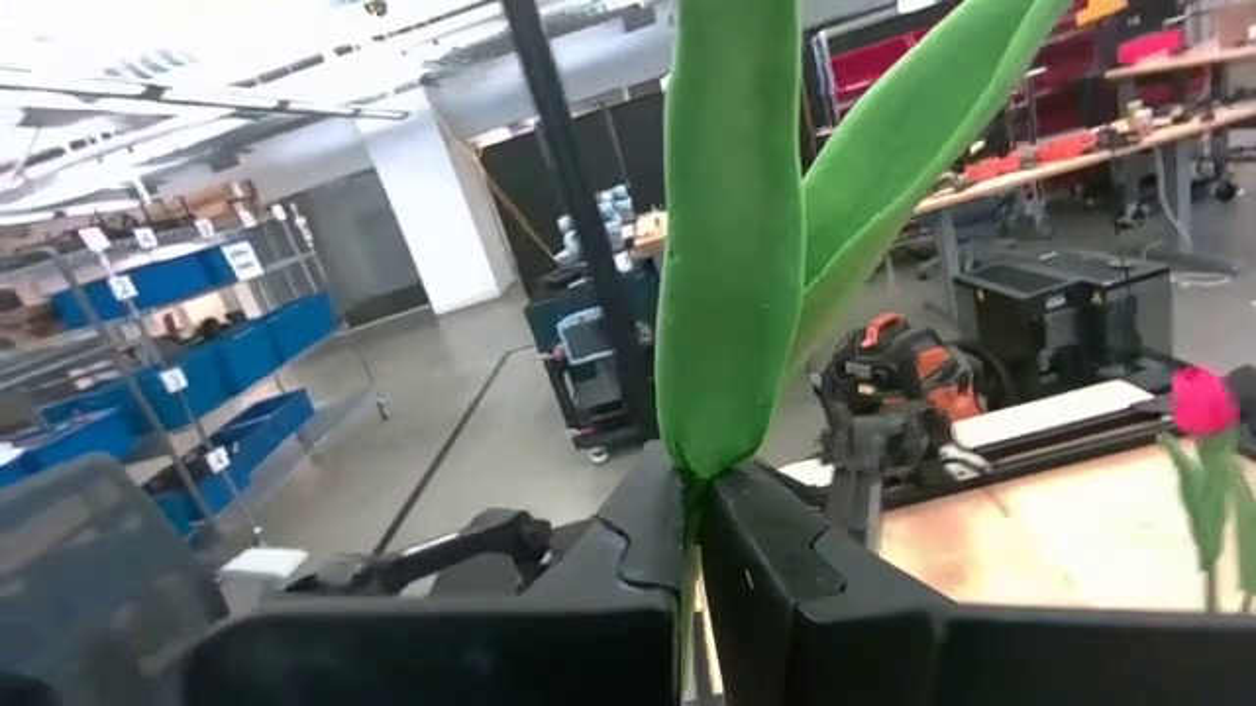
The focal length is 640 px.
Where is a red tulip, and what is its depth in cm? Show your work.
Pixel: (1205, 404)
Opposite edges: (1205, 371), (1205, 434)
Apparent span = 434 - 371 = 63 px
Physical span: about 4.4 cm
Distance = focal length * physical span / apparent span = 640 * 4.4 / 63 = 44.7 cm
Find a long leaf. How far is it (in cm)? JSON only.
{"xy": [931, 104], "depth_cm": 11.1}
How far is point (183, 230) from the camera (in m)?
3.368
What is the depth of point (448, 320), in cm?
594.8
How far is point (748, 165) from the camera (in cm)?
8.5
